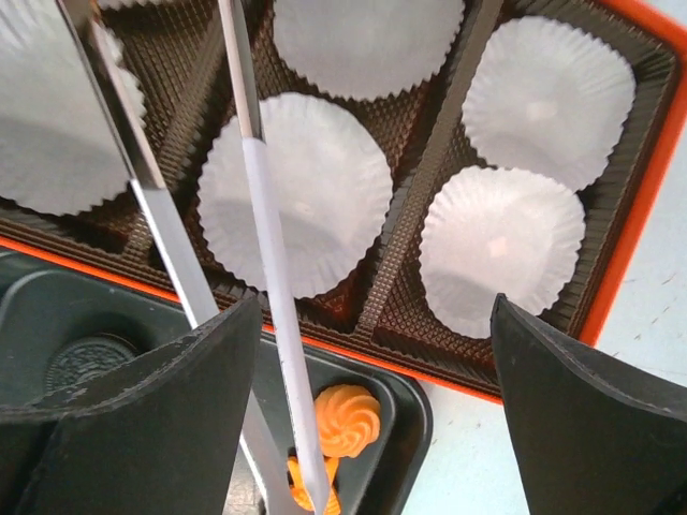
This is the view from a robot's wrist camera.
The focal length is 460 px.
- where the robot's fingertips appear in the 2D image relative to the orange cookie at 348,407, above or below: Above.
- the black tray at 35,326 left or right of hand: Left.
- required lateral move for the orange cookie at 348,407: Left.
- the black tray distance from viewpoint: 0.226 m.
